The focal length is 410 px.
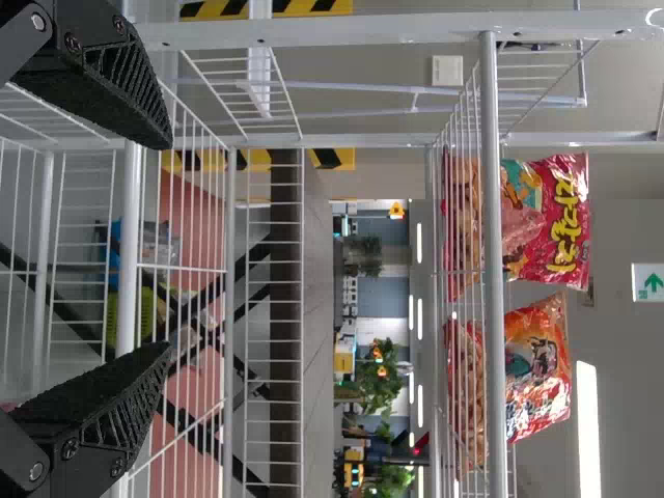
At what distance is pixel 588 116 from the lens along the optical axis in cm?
149.2

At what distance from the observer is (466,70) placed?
1532 millimetres

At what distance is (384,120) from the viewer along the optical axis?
61.50 inches

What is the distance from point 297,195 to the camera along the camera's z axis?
552 millimetres

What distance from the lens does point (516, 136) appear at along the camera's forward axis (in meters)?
0.555

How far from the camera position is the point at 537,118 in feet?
4.975

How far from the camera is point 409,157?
1.563 meters

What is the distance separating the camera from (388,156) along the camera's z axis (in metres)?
1.576

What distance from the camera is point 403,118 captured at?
5.102 ft
